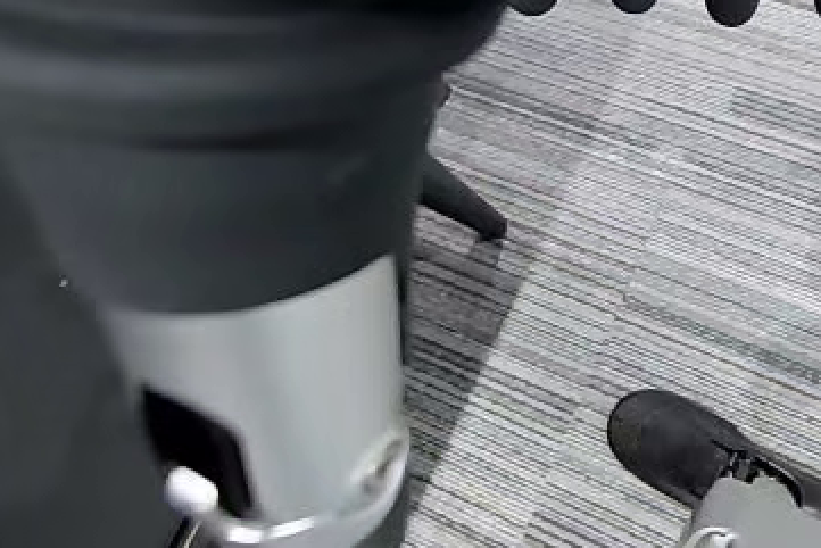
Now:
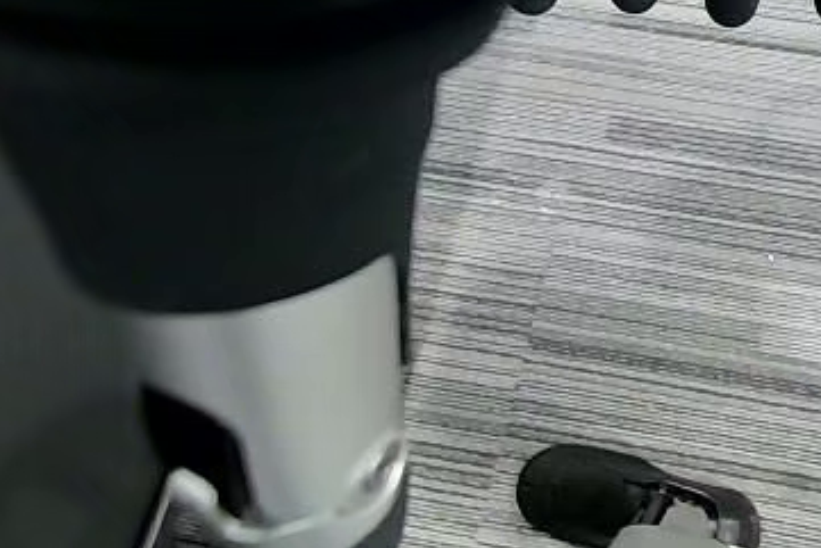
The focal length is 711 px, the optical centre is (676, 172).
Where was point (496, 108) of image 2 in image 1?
[627, 64]
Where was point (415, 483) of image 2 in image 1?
[499, 412]
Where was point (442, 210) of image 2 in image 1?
[561, 156]
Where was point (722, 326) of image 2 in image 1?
[818, 324]
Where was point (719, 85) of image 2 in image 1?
out of view
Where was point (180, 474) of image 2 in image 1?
on the gripper
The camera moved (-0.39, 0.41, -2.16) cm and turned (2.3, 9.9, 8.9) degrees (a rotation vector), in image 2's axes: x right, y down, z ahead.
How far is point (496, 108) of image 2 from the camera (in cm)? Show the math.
In image 1: (627, 64)
Lens distortion: small
Corrected for the turn = (627, 64) rotated by (-2.3, -9.9, -8.9) degrees = (487, 109)
Parallax in x = 487 − 496 = -9 px, too small to triangulate
Depth ≈ 66.0 cm
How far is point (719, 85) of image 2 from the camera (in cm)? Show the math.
In image 1: out of view, so can't triangulate
Depth ≈ 66.6 cm
